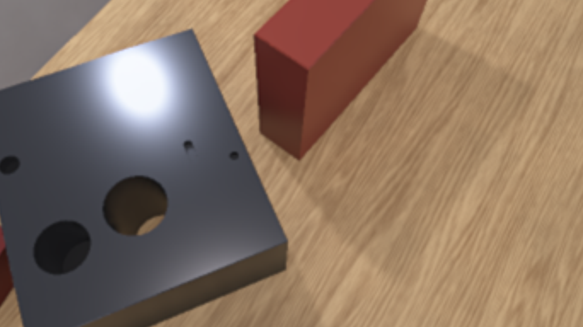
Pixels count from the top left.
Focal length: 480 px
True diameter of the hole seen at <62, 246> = 0.032 metres
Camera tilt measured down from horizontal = 64°
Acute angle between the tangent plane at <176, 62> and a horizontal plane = 0°
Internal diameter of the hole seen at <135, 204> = 0.038 metres
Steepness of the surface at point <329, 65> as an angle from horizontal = 90°
